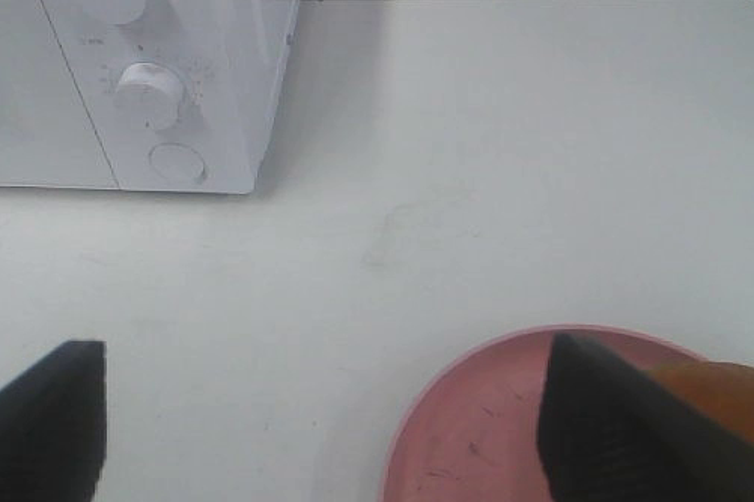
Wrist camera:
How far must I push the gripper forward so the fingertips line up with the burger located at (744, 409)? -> 13.6 centimetres more.
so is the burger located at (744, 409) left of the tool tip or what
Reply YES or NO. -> NO.
